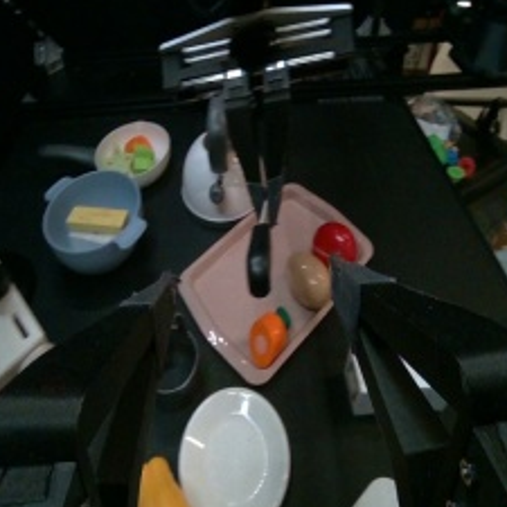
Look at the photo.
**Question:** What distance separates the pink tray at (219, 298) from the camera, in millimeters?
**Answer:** around 409 millimeters

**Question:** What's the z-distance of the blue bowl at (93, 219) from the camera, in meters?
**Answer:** around 0.432 meters

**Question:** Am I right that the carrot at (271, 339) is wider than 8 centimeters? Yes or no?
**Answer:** no

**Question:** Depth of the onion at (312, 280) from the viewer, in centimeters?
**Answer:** around 38.2 centimeters

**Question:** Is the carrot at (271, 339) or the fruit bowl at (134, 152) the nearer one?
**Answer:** the carrot

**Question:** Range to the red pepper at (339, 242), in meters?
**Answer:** around 0.402 meters

